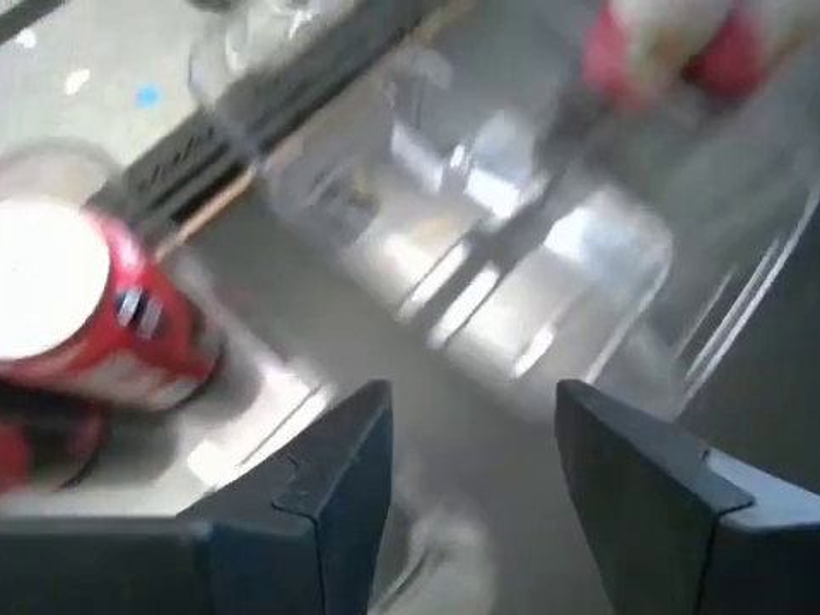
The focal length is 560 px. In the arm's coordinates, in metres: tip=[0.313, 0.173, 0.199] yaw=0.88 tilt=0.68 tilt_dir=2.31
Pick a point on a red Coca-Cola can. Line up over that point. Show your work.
Red Coca-Cola can: pixel (58, 306)
Spot straight below the gripper: (406, 468)
Offset right in the picture ≈ -0.120 m
Offset up in the picture ≈ 0.041 m
Picture right, in the arm's axes = (cos(yaw), sin(yaw)) = (cos(0.88), sin(0.88)) = (0.637, 0.771)
Picture up, in the arm's axes = (-sin(yaw), cos(yaw)) = (-0.771, 0.637)
Move = offset right × picture right + offset up × picture up = -0.120 × (0.637, 0.771) + 0.041 × (-0.771, 0.637) = (-0.108, -0.066) m
Goal = tip + move = (0.313, 0.173) + (-0.108, -0.066) = (0.205, 0.107) m
Distance to move = √((-0.108)² + (-0.066)²) = 0.127 m
Already lined up (within 0.02 m)? 0.127 ≥ 0.02, so no
